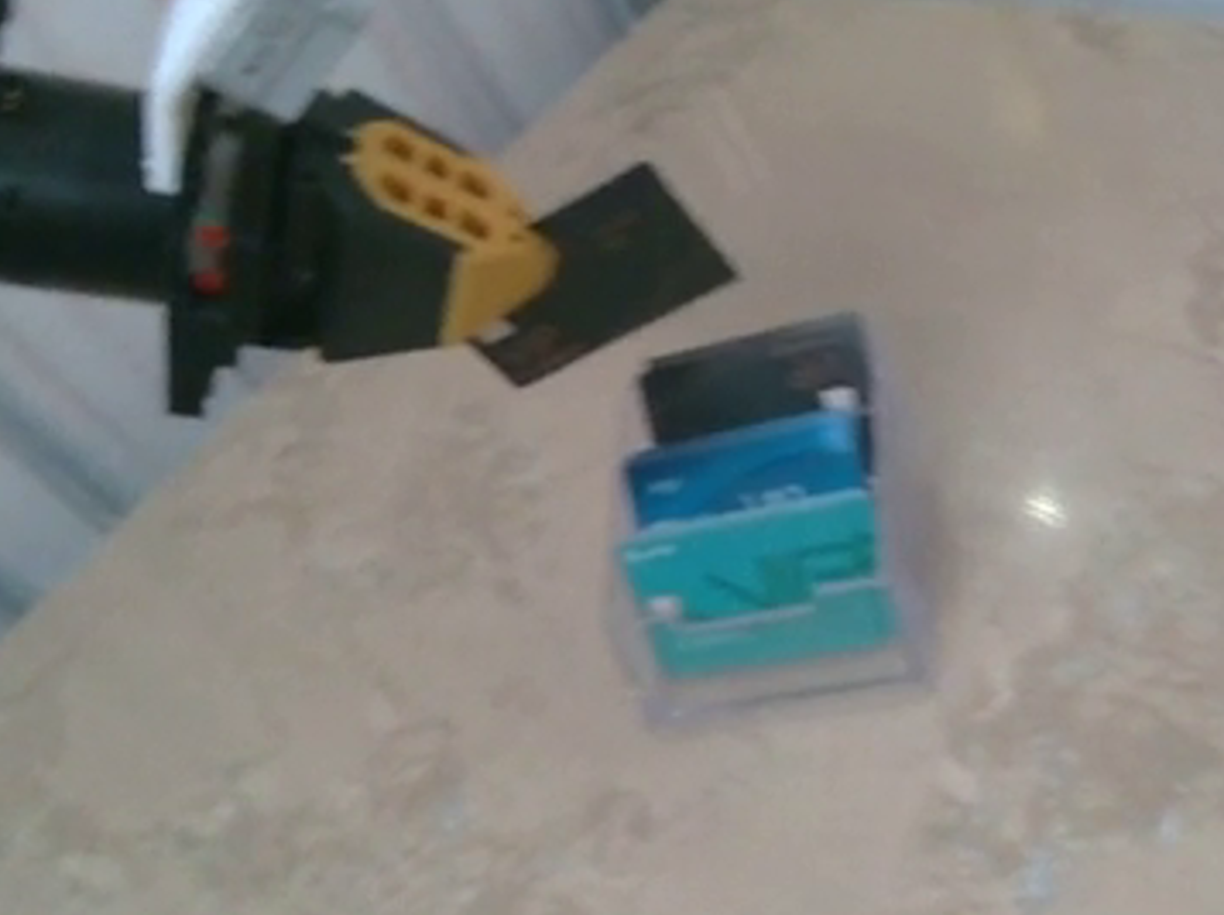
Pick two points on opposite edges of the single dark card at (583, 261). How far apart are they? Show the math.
Physical size ~ 4.3 cm
Edge pixels: (557, 209), (620, 335)
Apparent size = sqrt((620 - 557)**2 + (335 - 209)**2) = 141 px
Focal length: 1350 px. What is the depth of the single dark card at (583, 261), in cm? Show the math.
Depth = focal length * physical size / apparent size = 1350 * 4.3 / 141 = 41.2 cm
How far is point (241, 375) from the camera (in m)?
0.789
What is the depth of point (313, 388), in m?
0.724
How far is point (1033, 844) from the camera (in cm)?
40.8
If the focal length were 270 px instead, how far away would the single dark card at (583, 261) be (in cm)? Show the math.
Depth = focal length * physical size / apparent size = 270 * 4.3 / 141 = 8.2 cm
